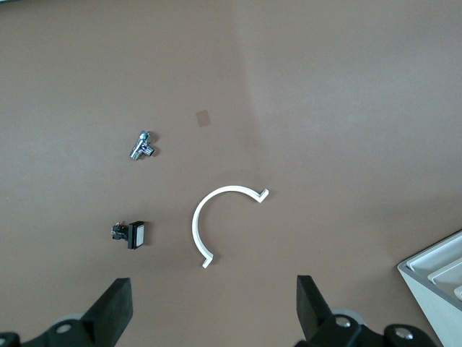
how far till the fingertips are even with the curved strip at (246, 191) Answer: Approx. 15.2 in.
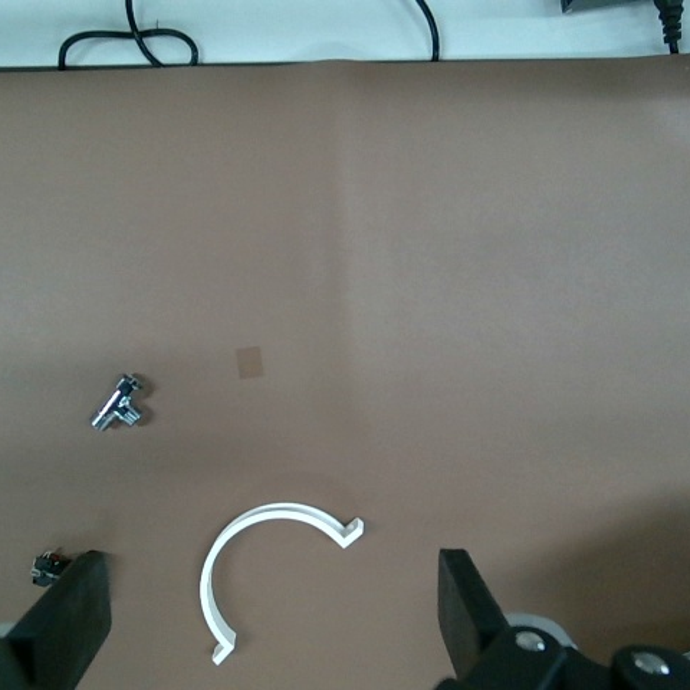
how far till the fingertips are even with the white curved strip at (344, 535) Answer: Approx. 14.3 in.
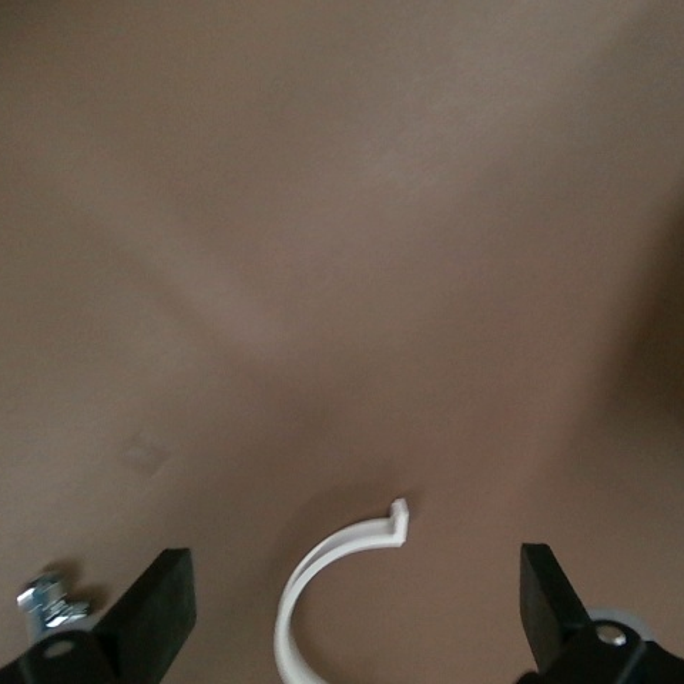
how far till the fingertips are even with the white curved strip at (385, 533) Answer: Approx. 9.7 in.
